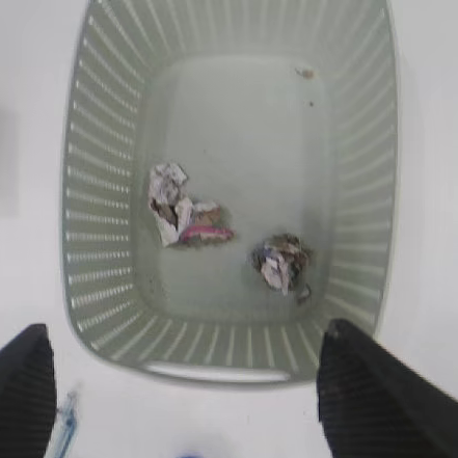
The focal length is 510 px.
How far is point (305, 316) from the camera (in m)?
0.311
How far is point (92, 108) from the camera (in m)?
0.278
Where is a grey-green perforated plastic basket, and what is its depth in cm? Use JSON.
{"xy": [268, 96], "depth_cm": 32.7}
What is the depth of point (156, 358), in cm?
25.5
